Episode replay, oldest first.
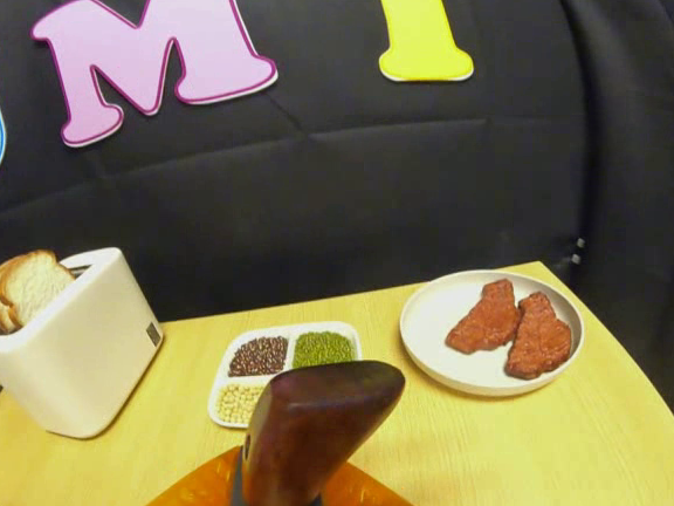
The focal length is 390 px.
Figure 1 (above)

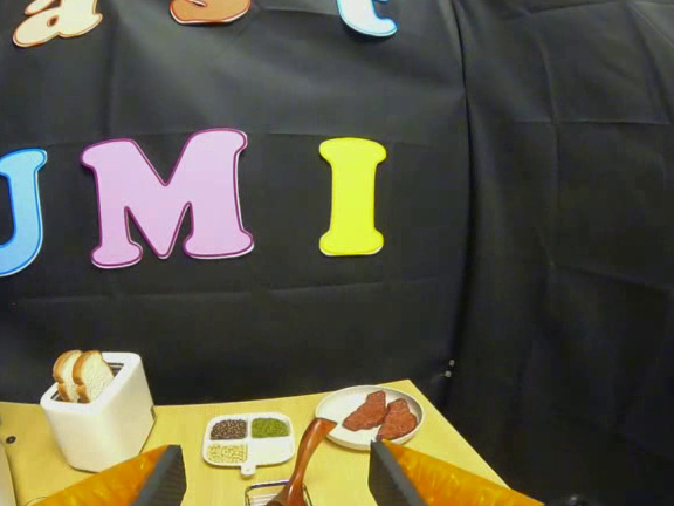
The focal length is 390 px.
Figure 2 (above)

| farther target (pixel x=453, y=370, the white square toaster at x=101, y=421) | pixel x=453, y=370 |
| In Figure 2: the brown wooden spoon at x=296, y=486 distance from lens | 353 mm |
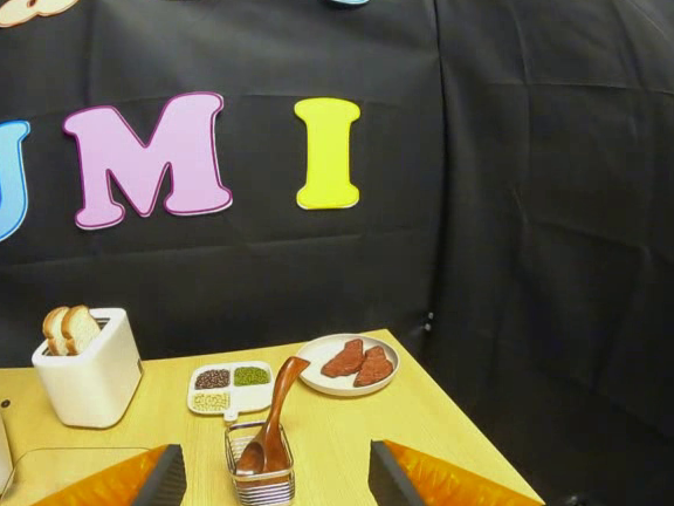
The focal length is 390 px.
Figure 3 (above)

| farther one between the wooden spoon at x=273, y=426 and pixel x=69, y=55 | pixel x=69, y=55 |
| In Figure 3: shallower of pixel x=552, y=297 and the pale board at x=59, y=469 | the pale board at x=59, y=469 |
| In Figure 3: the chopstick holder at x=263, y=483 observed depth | 345 mm |
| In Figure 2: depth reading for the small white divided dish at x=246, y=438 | 565 mm |
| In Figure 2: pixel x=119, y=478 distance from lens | 91 mm |
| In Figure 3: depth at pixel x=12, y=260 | 638 mm |
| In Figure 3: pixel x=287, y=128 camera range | 821 mm |
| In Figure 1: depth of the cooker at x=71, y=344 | 296 mm |
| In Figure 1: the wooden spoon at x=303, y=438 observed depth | 70 mm |
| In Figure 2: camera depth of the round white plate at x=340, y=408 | 671 mm |
